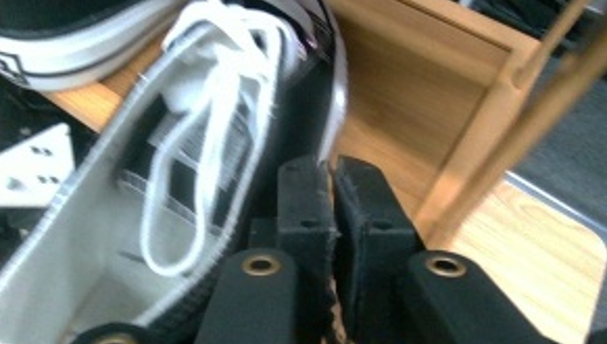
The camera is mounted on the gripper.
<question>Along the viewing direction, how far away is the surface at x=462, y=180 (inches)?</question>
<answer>The camera is 8.9 inches from the surface at x=462, y=180.</answer>
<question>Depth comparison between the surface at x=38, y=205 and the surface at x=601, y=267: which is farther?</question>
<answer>I'd go with the surface at x=601, y=267.</answer>
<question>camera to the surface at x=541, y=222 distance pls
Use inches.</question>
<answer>Estimated at 18.0 inches.</answer>
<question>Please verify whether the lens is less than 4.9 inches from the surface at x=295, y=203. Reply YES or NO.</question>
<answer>YES</answer>
